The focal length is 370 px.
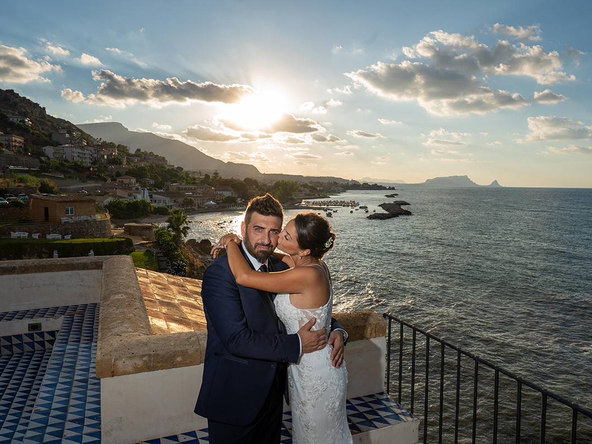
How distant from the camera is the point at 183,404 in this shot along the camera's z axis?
2.99 m

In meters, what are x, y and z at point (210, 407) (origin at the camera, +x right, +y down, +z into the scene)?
(-0.48, 1.06, 2.10)

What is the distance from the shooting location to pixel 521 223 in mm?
73720

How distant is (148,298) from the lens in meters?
5.49

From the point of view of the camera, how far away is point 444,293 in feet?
92.7

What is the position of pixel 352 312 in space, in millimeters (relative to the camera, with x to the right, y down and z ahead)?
(579, 925, 3726)

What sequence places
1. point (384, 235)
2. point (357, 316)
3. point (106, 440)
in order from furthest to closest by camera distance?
point (384, 235)
point (357, 316)
point (106, 440)

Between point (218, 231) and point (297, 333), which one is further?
point (218, 231)

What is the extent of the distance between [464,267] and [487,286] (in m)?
6.77

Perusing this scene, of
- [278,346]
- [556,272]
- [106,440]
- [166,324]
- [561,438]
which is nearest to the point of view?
[278,346]

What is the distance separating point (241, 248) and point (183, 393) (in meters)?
1.49

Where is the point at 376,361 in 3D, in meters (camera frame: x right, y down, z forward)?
(0.81, 1.39, 3.65)

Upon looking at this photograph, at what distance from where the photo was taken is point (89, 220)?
1498 inches

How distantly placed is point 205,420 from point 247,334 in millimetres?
1638

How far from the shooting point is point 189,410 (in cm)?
303

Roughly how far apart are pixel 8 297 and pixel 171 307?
2.99m

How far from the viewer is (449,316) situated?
2336 centimetres

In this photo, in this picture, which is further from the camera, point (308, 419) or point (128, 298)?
point (128, 298)

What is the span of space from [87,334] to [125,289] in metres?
1.67

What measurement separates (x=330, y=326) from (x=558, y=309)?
97.7 ft

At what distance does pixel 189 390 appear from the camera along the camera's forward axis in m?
2.99

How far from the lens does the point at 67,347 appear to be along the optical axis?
5.23 meters

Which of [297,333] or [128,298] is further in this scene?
[128,298]
